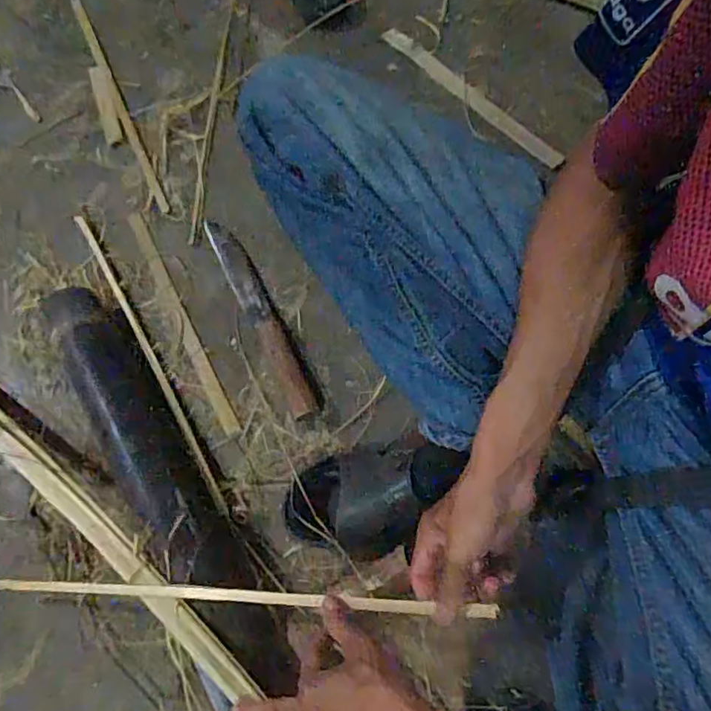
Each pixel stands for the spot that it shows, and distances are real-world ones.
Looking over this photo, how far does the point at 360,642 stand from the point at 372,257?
1.065 feet

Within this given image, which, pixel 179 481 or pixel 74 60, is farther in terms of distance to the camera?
pixel 74 60

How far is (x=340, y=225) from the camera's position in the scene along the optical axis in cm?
51.6

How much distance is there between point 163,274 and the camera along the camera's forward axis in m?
0.762

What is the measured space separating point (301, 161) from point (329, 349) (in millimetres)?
284

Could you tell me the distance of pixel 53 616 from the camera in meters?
0.629

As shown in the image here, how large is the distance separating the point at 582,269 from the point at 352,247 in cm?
21.3

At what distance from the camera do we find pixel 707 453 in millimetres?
373

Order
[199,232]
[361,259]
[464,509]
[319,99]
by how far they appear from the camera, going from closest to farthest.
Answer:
[464,509], [319,99], [361,259], [199,232]

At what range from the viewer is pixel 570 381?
0.415m

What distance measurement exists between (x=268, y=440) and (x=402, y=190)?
0.347 metres

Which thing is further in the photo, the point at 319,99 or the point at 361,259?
the point at 361,259

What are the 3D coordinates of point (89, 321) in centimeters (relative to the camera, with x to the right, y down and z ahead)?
(-31.5, -4.0, 69.3)

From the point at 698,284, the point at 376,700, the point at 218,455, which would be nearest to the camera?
the point at 698,284

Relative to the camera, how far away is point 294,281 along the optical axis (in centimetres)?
75.7

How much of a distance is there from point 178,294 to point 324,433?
269 mm

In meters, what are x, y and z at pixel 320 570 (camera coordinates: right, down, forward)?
(-0.037, 0.236, 0.620)

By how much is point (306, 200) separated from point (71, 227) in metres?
0.432

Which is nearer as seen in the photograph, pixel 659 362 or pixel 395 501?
pixel 659 362

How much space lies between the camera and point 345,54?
0.909m

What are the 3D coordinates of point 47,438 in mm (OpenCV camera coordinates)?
(-362, 99, 688)

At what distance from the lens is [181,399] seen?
2.292ft

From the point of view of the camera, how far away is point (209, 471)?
2.140ft
